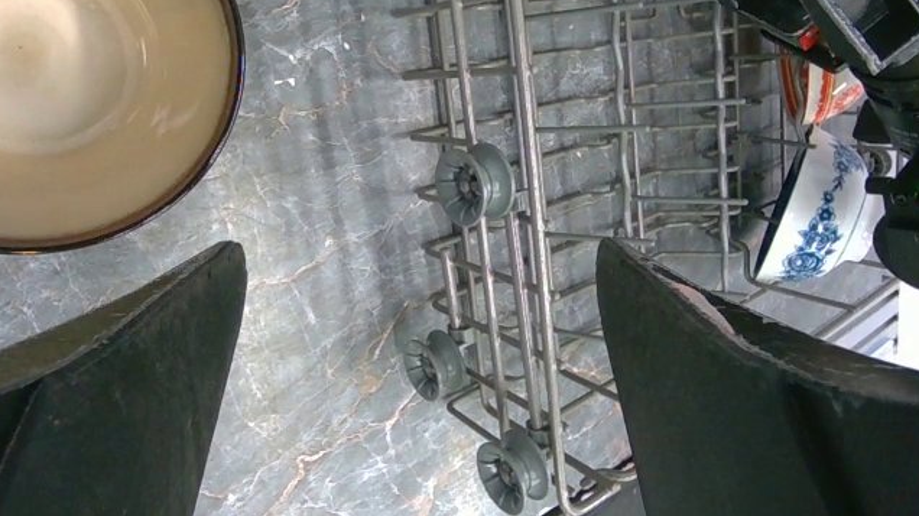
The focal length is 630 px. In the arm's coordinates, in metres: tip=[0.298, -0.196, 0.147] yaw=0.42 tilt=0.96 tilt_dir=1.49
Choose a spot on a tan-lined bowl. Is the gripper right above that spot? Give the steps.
Tan-lined bowl: at (22, 20)
Where the gripper would land: (236, 199)
Offset right in the image ≈ -0.075 m
Offset up in the image ≈ 0.066 m
Image right, in the arm's axes = (cos(yaw), sin(yaw)) = (cos(0.42), sin(0.42)) = (0.913, 0.408)
Image up, in the arm's axes = (-sin(yaw), cos(yaw)) = (-0.408, 0.913)
Move = offset right × image right + offset up × image up = -0.075 × (0.913, 0.408) + 0.066 × (-0.408, 0.913) = (-0.095, 0.030) m
Target = tip + move = (0.298, -0.196) + (-0.095, 0.030) = (0.203, -0.166) m
Length of the move = √((-0.095)² + 0.030²) = 0.100 m
Lined up (within 0.02 m)? 0.100 ≥ 0.02, so no
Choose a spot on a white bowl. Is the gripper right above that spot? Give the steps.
White bowl: at (827, 214)
Where the gripper would land: (236, 199)
Offset right in the image ≈ 0.359 m
Offset up in the image ≈ -0.030 m
Image right, in the arm's axes = (cos(yaw), sin(yaw)) = (cos(0.42), sin(0.42)) = (0.913, 0.408)
Image up, in the arm's axes = (-sin(yaw), cos(yaw)) = (-0.408, 0.913)
Move = offset right × image right + offset up × image up = 0.359 × (0.913, 0.408) + (-0.030) × (-0.408, 0.913) = (0.340, 0.119) m
Target = tip + move = (0.298, -0.196) + (0.340, 0.119) = (0.638, -0.077) m
Length of the move = √(0.340² + 0.119²) = 0.360 m
Lined up (within 0.02 m)? 0.360 ≥ 0.02, so no
